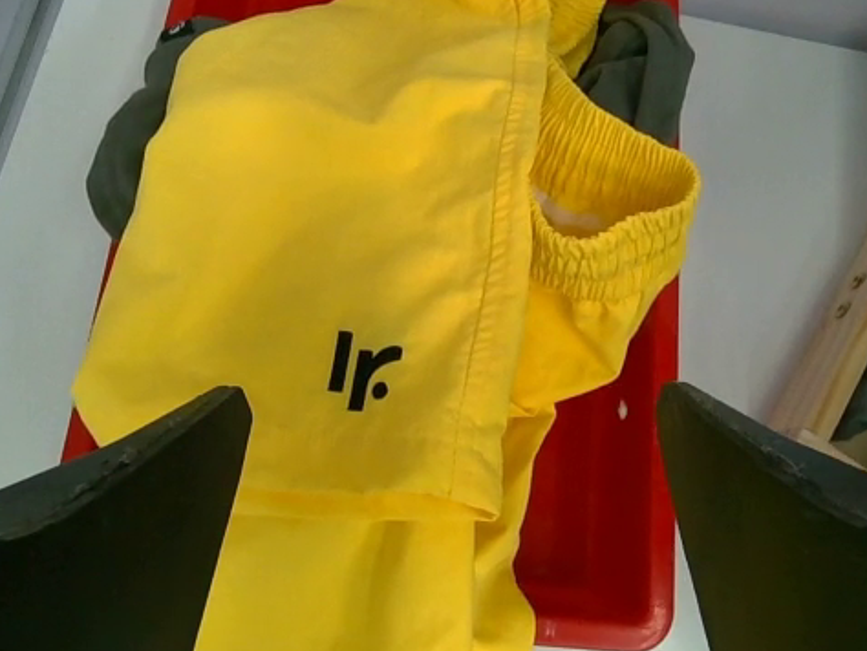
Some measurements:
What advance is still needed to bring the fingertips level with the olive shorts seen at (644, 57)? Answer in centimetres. Approx. 27.2 centimetres.
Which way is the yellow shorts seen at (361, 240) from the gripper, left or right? Left.
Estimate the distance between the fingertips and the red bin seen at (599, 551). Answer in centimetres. Approx. 28.0 centimetres.
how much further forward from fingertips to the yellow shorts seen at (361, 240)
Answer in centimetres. Approx. 13.8 centimetres.
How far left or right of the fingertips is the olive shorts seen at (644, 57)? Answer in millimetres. 106 millimetres to the right.
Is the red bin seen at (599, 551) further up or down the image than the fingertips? Down.
